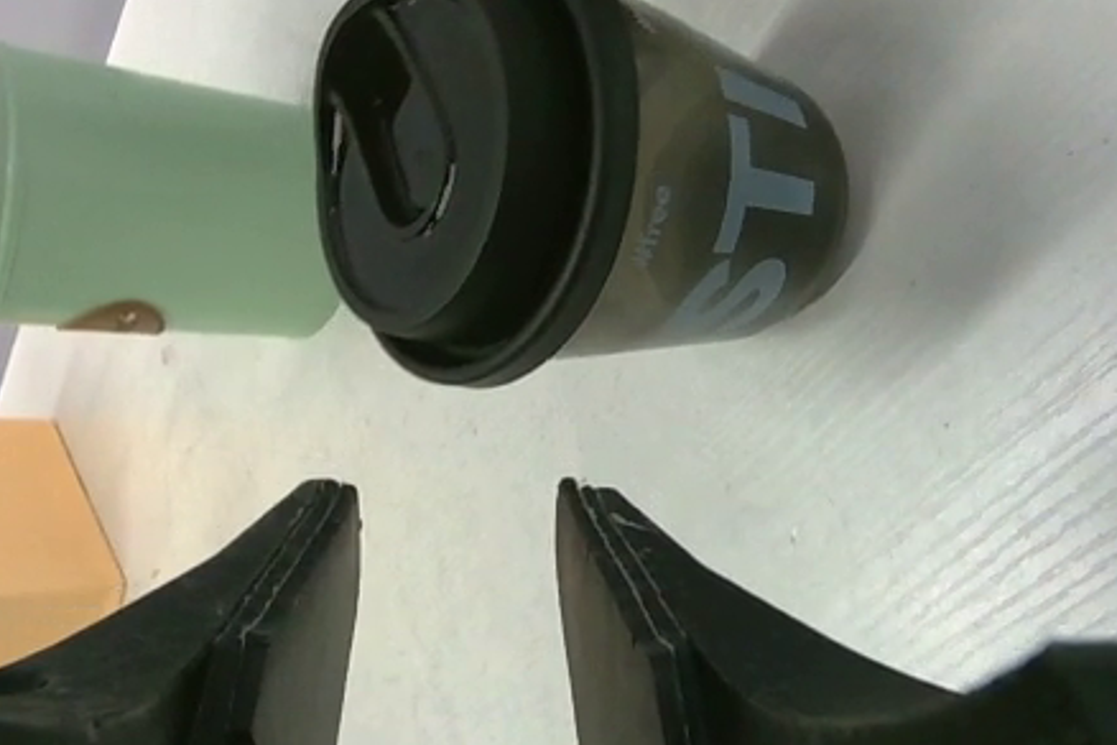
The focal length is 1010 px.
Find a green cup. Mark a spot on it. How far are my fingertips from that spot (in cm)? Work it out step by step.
Where the fingertips would meet: at (441, 467), depth ≈ 14.9 cm
Green cup: at (123, 202), depth ≈ 36.3 cm
Ahead = object depth − fingertip depth = 36.3 − 14.9 = 21.4 cm
Right of the fingertips ≈ -11.9 cm
Down from the fingertips ≈ -6.9 cm
Total distance = √(ahead² + right² + down²) = √(21.4² + (-11.9)² + (-6.9)²) = 25.4 cm
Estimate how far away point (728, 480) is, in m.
0.258
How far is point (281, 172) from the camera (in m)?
0.400
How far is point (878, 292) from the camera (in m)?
0.227
